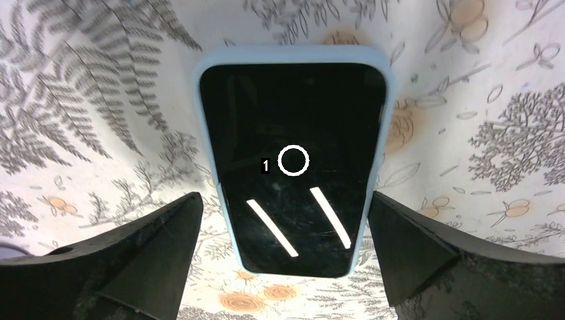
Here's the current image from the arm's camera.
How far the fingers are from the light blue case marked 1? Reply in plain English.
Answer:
Straight-line range from the fingertips to the light blue case marked 1: 0.029 m.
